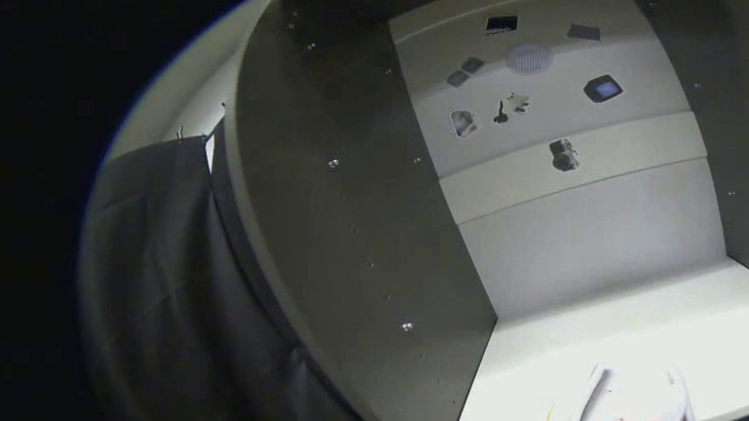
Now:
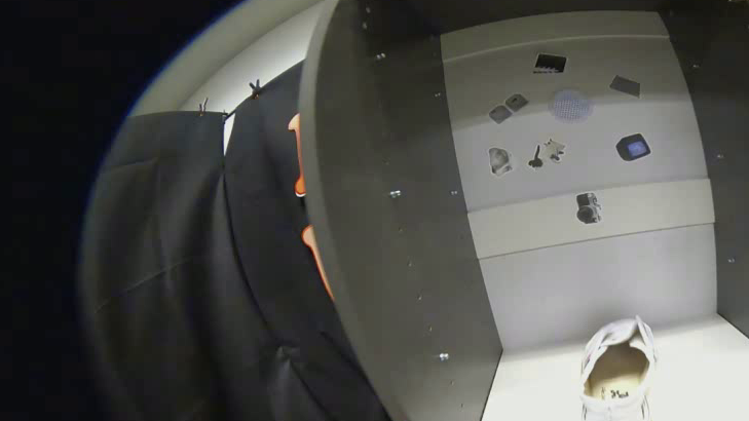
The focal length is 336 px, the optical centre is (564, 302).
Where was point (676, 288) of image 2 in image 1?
[676, 230]
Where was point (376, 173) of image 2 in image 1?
[311, 148]
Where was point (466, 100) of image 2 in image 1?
[423, 72]
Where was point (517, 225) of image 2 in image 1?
[492, 185]
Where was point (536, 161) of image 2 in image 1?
[501, 117]
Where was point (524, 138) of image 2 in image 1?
[485, 96]
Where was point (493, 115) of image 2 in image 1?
[451, 81]
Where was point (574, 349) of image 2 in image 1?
[574, 309]
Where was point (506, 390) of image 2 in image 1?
[499, 361]
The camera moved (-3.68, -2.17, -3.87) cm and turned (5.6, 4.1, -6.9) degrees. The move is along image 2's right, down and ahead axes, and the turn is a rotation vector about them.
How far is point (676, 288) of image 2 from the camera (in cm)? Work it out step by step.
Same point in image 1: (676, 230)
Lens distortion: too large to triangulate
Estimated depth ~ 47.3 cm
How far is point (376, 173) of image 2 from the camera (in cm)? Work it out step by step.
Same point in image 1: (311, 148)
Lens distortion: too large to triangulate
Estimated depth ~ 19.6 cm
